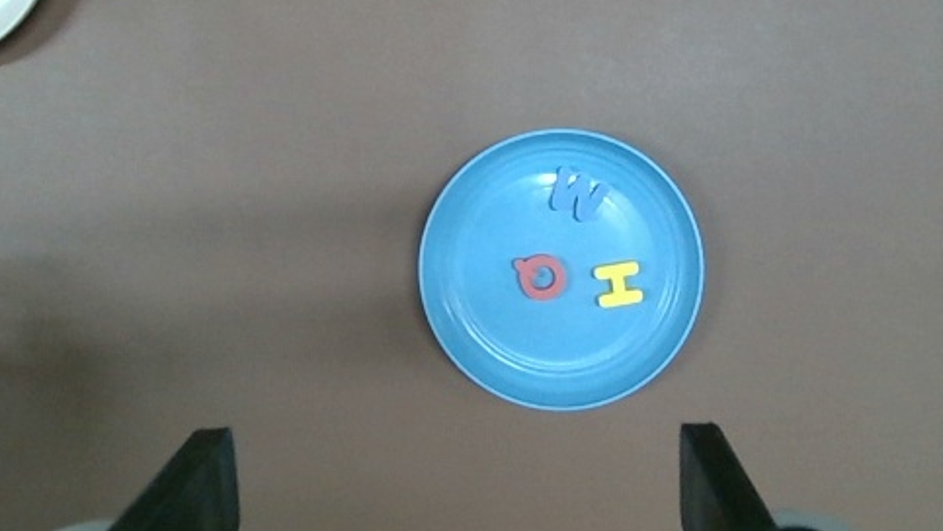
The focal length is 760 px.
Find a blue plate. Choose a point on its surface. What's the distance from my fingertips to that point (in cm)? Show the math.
Where the fingertips would meet: at (460, 436), depth ≈ 16.4 cm
Blue plate: at (559, 250), depth ≈ 54.2 cm
Forward = object depth − fingertip depth = 54.2 − 16.4 = 37.8 cm
Right of the fingertips ≈ 4.6 cm
Down from the fingertips ≈ 0.4 cm
Straight-line distance = √(forward² + right² + down²) = √(37.8² + 4.6² + 0.4²) = 38.1 cm
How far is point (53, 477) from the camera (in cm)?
57.0
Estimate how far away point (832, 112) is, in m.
0.538
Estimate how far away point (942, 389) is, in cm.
54.1
